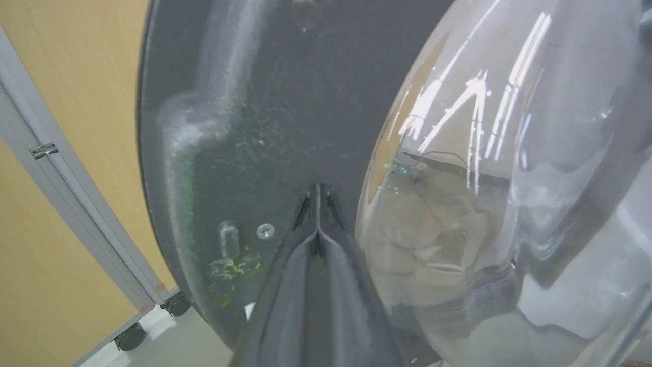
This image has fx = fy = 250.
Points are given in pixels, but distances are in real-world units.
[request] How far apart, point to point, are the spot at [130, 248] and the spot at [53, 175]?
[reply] approximately 225 millimeters
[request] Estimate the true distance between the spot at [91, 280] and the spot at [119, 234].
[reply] approximately 122 millimeters
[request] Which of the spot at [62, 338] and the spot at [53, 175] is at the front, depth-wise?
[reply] the spot at [53, 175]
